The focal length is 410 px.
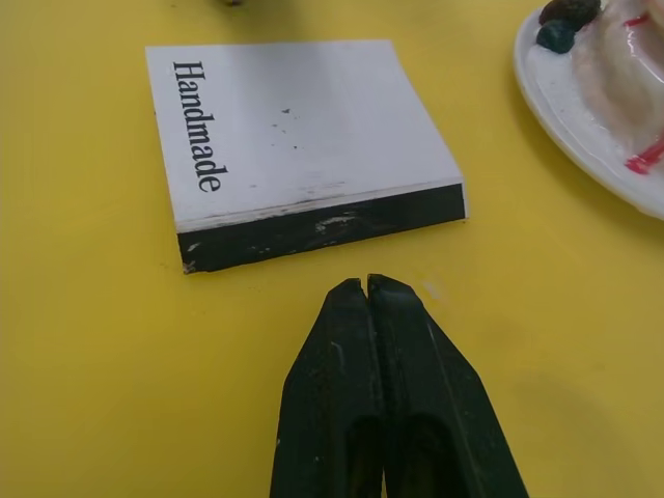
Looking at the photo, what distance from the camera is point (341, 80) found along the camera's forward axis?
0.13 meters

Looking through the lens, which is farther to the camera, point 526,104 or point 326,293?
point 526,104

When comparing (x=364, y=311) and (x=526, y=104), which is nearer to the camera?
(x=364, y=311)

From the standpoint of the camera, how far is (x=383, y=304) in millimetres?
81

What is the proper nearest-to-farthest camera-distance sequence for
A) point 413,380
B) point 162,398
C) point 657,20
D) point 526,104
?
point 413,380, point 162,398, point 657,20, point 526,104

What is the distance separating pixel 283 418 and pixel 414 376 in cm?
2.1

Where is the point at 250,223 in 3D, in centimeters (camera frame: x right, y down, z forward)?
(-2.0, -0.6, 10.0)

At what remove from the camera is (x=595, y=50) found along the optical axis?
0.464 feet

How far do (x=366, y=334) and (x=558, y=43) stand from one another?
0.14 meters

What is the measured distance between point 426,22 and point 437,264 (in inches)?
4.25

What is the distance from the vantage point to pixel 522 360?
10.3cm

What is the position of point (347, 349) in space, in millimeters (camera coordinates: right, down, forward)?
(3, 17, 68)

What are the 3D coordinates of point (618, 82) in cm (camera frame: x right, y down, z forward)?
(9.5, -5.4, 13.2)

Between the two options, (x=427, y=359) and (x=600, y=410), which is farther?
(x=600, y=410)

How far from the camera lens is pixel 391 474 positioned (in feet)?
0.21

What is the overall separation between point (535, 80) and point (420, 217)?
77mm

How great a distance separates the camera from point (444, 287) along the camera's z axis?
109mm

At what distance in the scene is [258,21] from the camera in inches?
5.65

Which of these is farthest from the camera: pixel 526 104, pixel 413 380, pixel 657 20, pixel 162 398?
pixel 526 104

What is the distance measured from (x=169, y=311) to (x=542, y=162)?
12.7 centimetres

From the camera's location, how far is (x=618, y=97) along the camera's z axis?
13.2 cm

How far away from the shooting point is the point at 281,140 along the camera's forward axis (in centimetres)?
11.2

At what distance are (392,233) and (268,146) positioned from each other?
0.04m
